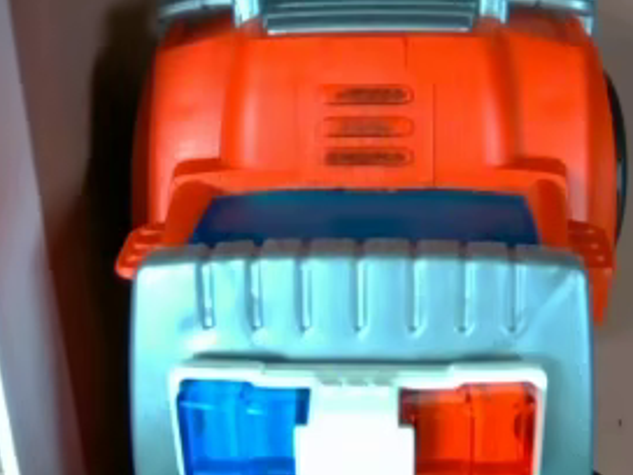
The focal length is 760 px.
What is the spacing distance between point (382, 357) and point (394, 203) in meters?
0.017

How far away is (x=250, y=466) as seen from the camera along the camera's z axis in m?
0.070

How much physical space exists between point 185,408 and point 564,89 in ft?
0.173

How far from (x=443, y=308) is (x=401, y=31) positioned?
0.033 m

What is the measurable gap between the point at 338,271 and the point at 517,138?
2.7 cm

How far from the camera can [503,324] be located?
6.7cm

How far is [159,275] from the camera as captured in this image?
0.070 meters

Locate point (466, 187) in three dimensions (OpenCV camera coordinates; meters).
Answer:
(0.016, -0.005, 0.078)

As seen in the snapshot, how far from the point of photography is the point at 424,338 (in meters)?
0.067

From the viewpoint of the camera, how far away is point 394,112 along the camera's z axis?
0.262 feet

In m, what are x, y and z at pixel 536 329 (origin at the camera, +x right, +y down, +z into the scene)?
(0.020, 0.008, 0.066)

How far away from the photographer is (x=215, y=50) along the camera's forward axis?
8.5cm

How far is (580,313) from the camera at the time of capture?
0.217 ft

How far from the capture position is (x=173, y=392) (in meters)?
0.070

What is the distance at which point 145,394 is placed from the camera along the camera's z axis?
71 millimetres

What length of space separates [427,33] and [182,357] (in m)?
0.043

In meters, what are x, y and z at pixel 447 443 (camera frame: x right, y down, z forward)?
(0.012, 0.019, 0.067)
